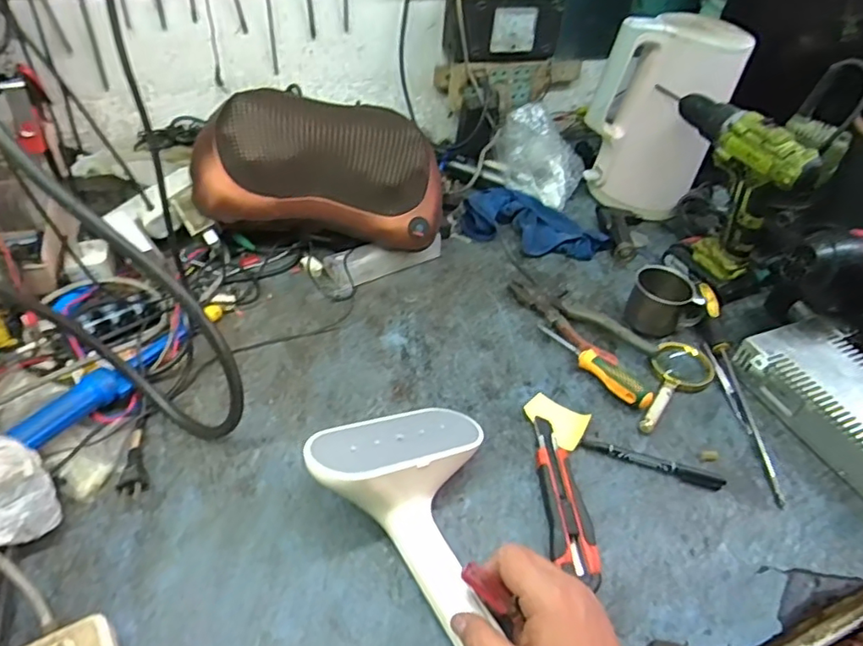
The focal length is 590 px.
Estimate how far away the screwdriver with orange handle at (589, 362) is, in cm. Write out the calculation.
Opposite edges: (542, 325), (647, 407)
True size across the view: about 14.8 cm
Apparent size = sqrt((647 - 542)^2 + (407 - 325)^2) = 133 px
Distance = focal length * true size / apparent size = 590 * 14.8 / 133 = 65.7 cm
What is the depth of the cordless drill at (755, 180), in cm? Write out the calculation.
Opposite edges: (727, 103), (727, 282)
True size across the view: about 23.1 cm
Apparent size = 282 - 103 = 179 px
Distance = focal length * true size / apparent size = 590 * 23.1 / 179 = 76.1 cm
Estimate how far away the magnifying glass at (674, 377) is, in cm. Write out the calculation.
Opposite edges: (638, 426), (713, 365)
True size across the view: about 10.6 cm
Apparent size = sqrt((713 - 638)^2 + (426 - 365)^2) = 97 px
Distance = focal length * true size / apparent size = 590 * 10.6 / 97 = 64.5 cm
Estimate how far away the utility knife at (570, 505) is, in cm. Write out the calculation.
Opposite edges: (548, 421), (579, 579)
True size across the view: about 14.7 cm
Apparent size = sqrt((579 - 548)^2 + (579 - 421)^2) = 161 px
Distance = focal length * true size / apparent size = 590 * 14.7 / 161 = 53.9 cm
